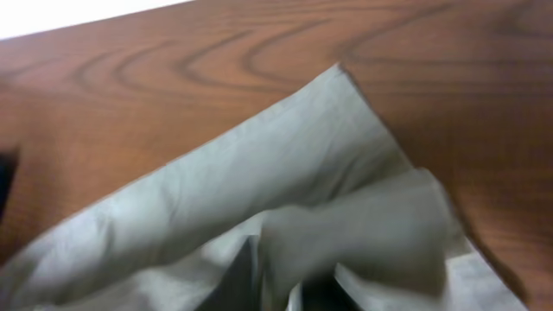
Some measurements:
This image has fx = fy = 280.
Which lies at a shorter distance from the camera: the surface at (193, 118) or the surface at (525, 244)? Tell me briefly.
The surface at (525, 244) is nearer.
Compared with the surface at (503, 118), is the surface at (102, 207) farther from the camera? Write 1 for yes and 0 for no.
1
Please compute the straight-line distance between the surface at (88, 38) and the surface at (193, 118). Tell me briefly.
It's about 10.7 inches.
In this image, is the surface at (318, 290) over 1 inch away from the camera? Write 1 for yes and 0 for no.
1
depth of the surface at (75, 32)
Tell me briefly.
I'd say 17.9 inches.
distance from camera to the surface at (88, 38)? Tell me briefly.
Depth: 17.2 inches.
